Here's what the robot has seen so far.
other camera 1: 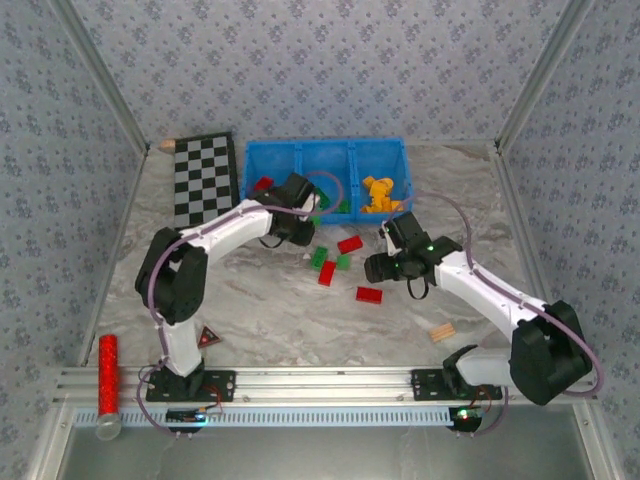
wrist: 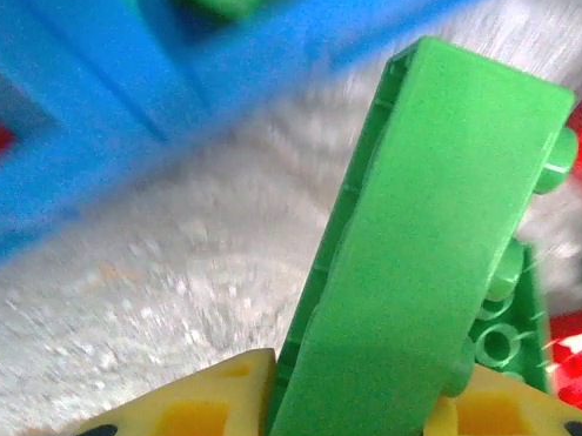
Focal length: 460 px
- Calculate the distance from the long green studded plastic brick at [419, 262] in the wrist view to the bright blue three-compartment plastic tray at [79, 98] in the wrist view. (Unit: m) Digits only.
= 0.072
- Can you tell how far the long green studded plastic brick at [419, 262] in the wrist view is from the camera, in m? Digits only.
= 0.059
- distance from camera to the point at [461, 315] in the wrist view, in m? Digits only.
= 0.060
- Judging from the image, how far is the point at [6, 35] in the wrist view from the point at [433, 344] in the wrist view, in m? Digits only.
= 0.081
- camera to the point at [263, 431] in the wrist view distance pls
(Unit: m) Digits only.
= 0.075
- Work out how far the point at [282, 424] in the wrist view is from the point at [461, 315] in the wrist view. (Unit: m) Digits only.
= 0.030
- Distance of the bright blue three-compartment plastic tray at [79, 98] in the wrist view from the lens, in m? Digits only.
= 0.092
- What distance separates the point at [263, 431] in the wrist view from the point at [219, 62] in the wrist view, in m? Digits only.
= 0.078
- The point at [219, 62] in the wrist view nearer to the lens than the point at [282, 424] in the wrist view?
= no
